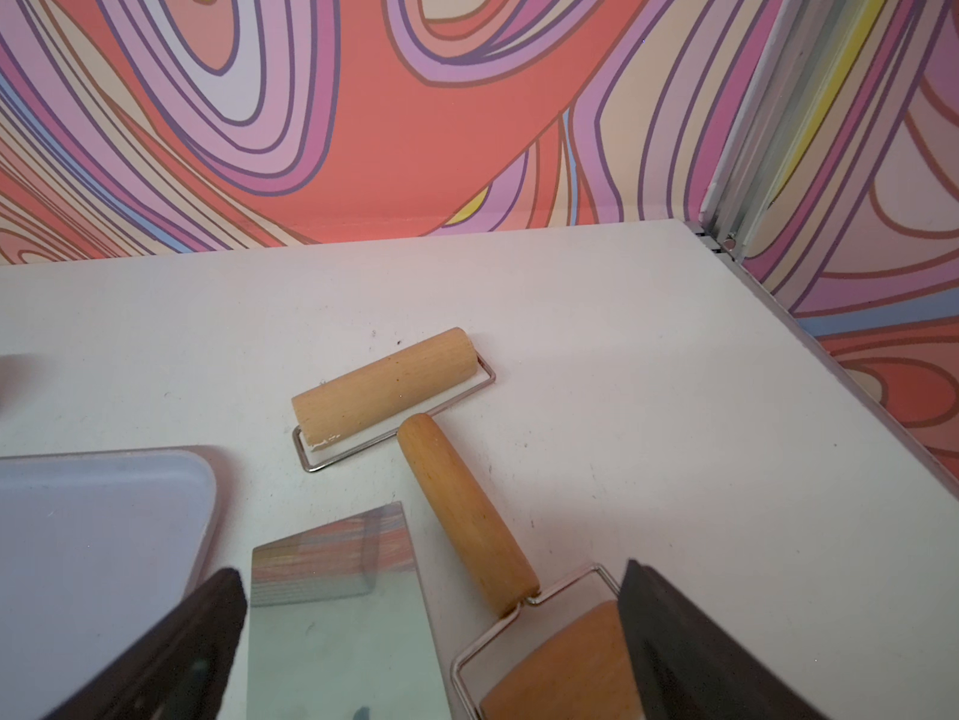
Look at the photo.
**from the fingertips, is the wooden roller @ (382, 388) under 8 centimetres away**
no

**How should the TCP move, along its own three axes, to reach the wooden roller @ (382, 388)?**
left 3.4 centimetres, down 2.8 centimetres, forward 13.5 centimetres

